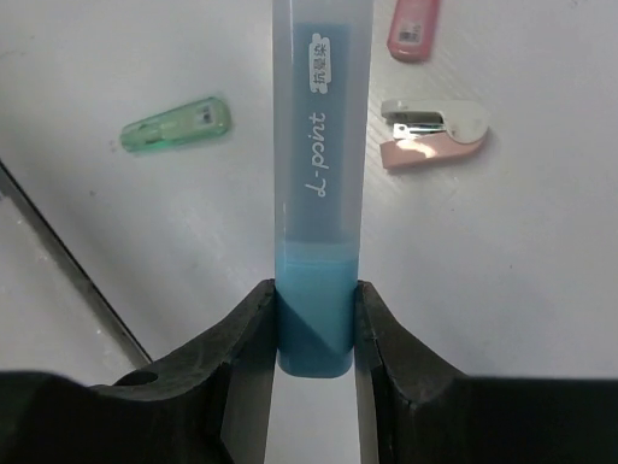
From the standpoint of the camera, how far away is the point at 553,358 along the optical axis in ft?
0.935

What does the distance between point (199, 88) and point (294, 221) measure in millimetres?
259

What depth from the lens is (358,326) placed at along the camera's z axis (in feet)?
0.378

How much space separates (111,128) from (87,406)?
1.204ft

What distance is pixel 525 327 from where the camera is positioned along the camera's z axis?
0.289m

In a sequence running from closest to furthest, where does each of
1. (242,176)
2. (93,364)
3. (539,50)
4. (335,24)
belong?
(335,24) → (539,50) → (242,176) → (93,364)

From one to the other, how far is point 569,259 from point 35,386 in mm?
306

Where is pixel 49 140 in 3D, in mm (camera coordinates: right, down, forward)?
(-206, -73, 385)

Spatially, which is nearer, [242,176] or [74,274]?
[242,176]

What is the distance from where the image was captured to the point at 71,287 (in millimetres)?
377

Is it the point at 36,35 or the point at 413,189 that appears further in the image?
the point at 36,35

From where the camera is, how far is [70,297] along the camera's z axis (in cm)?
37.7

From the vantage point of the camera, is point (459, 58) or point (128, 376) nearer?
point (128, 376)

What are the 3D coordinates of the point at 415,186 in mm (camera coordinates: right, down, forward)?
(70, -30, 307)

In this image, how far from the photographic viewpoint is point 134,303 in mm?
367

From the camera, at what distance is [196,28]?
349 mm

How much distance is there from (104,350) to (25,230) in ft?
0.379

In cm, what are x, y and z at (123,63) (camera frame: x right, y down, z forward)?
(-14.1, -12.9, 36.6)

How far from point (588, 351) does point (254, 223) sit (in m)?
0.232

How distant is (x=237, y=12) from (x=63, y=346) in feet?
0.944

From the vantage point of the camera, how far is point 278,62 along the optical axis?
0.114 m

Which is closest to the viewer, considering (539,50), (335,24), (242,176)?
(335,24)

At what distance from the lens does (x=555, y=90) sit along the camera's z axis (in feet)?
0.930
